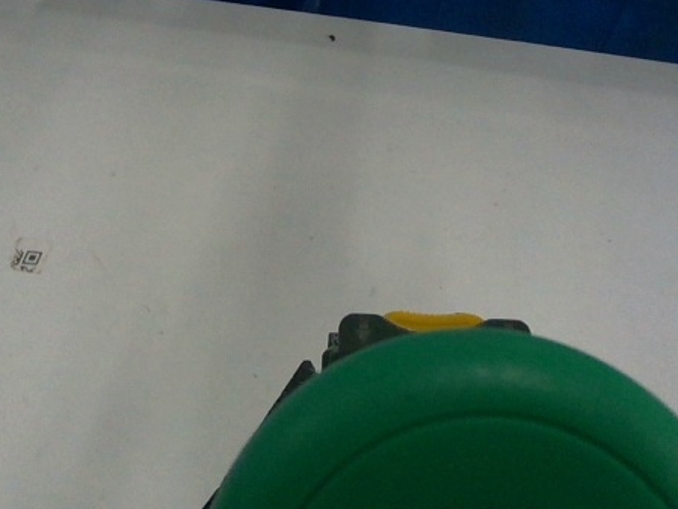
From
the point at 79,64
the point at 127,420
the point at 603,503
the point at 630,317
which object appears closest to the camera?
the point at 603,503

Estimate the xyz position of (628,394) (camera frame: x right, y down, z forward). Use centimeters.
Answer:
(3.2, 1.6, 6.7)

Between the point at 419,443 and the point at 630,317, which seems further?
the point at 630,317

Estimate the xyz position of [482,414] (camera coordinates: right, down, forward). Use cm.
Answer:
(1.5, 1.7, 6.5)

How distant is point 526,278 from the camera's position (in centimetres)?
30.9

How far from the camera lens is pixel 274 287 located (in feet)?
0.974

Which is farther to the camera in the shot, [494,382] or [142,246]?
[142,246]

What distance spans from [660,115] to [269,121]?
0.255 m

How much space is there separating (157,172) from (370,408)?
0.296m

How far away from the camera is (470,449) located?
0.064 metres

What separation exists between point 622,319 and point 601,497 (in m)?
0.265

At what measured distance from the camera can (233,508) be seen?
67 mm

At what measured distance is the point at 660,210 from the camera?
34.2 centimetres

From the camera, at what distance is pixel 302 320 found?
288 millimetres

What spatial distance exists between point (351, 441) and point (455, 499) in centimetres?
1.2

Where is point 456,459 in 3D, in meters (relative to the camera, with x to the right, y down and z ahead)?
(0.012, 0.022, 0.064)

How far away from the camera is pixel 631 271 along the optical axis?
0.317 metres

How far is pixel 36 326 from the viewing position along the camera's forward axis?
28.0 centimetres

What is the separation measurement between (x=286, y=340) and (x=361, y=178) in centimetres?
10.9

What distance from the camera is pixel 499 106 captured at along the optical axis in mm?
383

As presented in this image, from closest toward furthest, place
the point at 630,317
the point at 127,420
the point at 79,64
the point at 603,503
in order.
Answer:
1. the point at 603,503
2. the point at 127,420
3. the point at 630,317
4. the point at 79,64

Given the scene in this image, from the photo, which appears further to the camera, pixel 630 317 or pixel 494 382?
pixel 630 317

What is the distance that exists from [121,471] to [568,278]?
22.9cm
